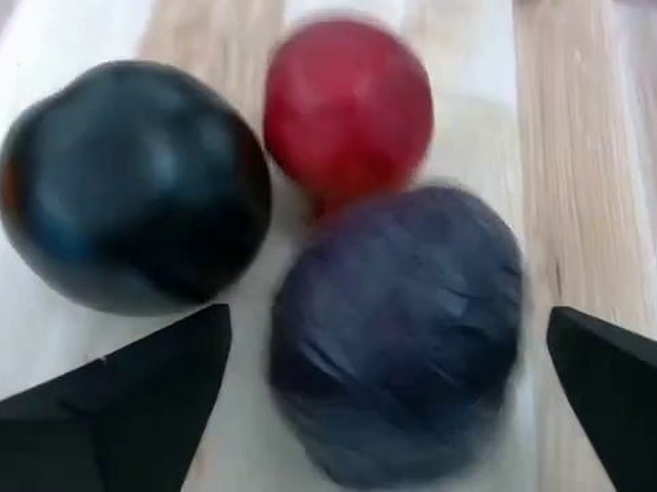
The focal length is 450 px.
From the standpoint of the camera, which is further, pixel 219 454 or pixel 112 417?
pixel 219 454

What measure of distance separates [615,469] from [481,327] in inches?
1.63

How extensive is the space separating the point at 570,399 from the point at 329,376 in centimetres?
5.9

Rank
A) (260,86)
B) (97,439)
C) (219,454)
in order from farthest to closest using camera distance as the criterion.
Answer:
(260,86)
(219,454)
(97,439)

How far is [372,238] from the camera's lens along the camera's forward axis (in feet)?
0.260

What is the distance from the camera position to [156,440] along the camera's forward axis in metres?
0.076

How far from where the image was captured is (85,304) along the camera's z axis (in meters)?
0.097

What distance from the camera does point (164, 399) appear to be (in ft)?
0.256

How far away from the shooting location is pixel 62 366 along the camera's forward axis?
11.5 centimetres

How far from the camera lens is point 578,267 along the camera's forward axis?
0.435 ft

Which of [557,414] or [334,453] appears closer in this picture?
[334,453]

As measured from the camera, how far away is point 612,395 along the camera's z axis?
0.267ft

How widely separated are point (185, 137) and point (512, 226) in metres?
0.100

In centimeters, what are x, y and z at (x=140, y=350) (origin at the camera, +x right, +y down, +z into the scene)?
(-3.3, 1.8, 7.9)

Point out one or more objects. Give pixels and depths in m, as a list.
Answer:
- near-black fruit (130, 185): 0.083 m
- dark purple fruit (397, 347): 0.073 m
- red fruit (351, 101): 0.097 m

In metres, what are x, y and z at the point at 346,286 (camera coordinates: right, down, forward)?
(0.003, 0.007, 0.076)

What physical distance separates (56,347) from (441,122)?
0.132 meters

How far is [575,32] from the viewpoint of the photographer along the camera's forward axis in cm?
16.7
